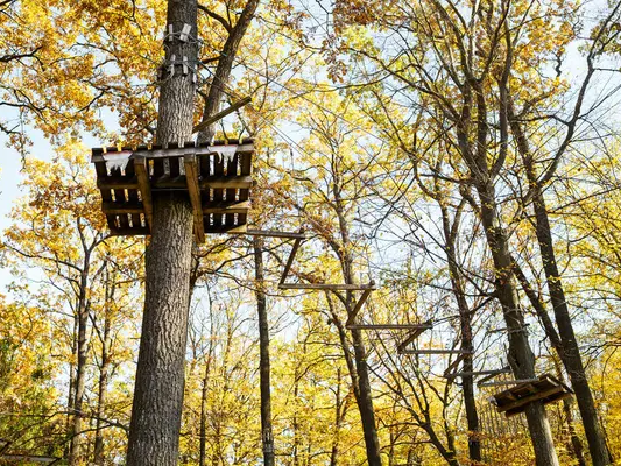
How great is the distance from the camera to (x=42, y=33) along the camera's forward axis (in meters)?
9.60

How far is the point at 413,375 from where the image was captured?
14159 mm

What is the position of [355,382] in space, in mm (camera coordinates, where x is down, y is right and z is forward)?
(3346, 1015, 12610)

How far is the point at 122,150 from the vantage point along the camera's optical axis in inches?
192

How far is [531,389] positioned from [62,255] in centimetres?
1211

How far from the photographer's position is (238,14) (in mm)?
9460

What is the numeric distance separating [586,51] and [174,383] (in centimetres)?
815

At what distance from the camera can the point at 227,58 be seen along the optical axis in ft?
26.9

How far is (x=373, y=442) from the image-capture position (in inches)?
445

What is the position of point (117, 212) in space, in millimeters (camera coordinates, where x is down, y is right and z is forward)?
(-197, -1873, 5463)

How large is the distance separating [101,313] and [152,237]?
11.3 metres

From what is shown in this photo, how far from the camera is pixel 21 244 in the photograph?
14742 millimetres

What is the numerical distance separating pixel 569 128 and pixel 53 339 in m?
15.7

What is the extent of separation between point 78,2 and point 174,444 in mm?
7622

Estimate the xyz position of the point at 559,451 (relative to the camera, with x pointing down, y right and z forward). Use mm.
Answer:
(5526, 6306, 14280)

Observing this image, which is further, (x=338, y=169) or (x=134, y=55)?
(x=338, y=169)

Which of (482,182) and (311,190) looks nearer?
(482,182)

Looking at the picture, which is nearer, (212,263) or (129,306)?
(212,263)

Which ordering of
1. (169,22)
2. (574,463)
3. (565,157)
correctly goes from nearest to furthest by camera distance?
(169,22)
(565,157)
(574,463)

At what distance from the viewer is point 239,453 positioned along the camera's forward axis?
54.9 feet

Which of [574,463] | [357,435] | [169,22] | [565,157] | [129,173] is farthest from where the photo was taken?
[357,435]

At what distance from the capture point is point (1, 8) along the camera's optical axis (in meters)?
9.39

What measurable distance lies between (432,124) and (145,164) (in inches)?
230
